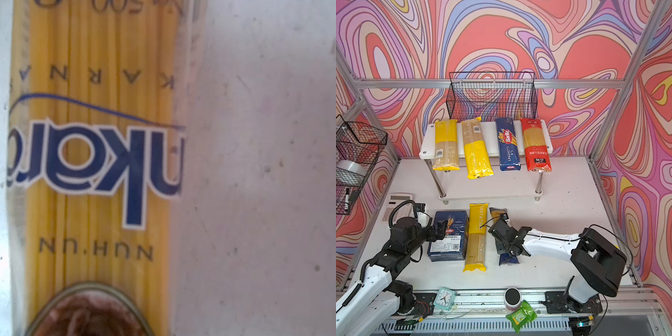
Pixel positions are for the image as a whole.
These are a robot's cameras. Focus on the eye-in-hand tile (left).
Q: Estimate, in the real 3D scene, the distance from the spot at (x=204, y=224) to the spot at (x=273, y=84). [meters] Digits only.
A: 0.065
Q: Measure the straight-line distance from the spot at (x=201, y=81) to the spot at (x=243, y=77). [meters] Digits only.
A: 0.018
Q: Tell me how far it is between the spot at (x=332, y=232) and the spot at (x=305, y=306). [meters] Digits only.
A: 0.032
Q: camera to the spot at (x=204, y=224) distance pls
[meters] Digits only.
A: 0.120
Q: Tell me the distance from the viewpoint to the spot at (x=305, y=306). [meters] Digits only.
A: 0.130
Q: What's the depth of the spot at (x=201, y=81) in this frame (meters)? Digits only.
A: 0.120
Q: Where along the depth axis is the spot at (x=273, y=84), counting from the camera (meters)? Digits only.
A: 0.126
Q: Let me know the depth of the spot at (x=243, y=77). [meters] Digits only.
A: 0.124
